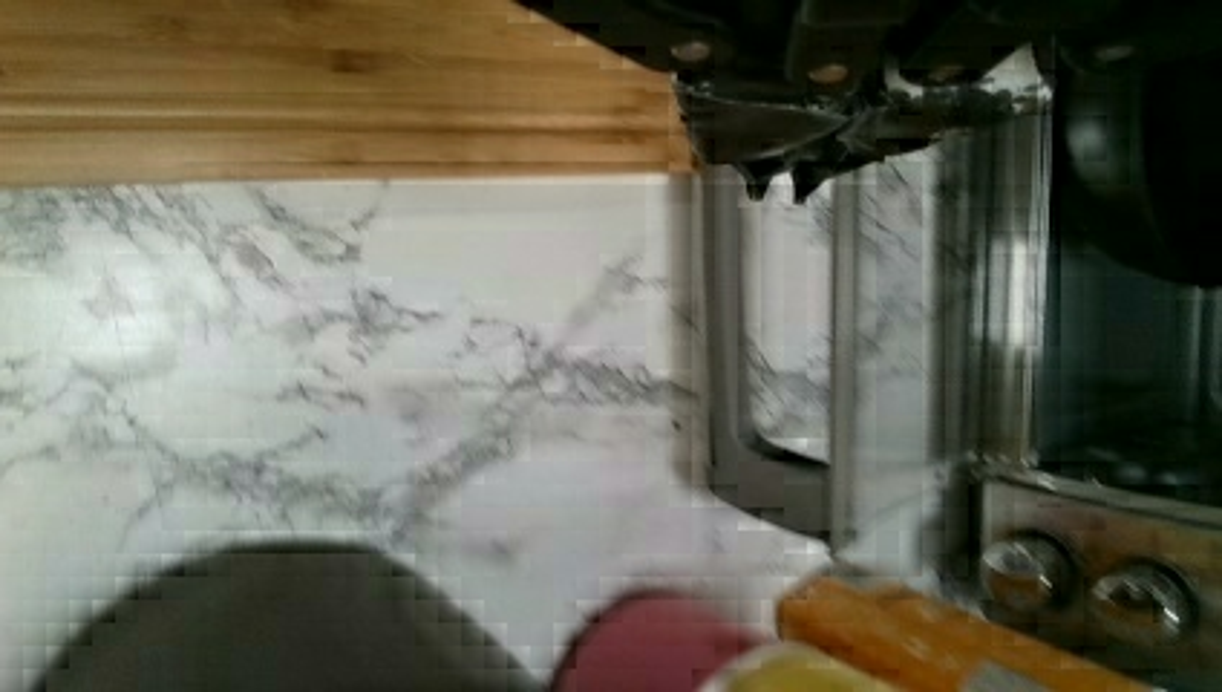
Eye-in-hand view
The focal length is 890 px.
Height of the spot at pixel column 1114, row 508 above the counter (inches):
4
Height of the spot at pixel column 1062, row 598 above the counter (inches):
3
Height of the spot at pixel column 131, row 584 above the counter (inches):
0
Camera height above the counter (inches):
12
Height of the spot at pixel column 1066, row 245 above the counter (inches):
2
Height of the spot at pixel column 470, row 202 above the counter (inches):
0
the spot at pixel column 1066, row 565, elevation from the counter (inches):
3
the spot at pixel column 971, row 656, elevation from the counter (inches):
4
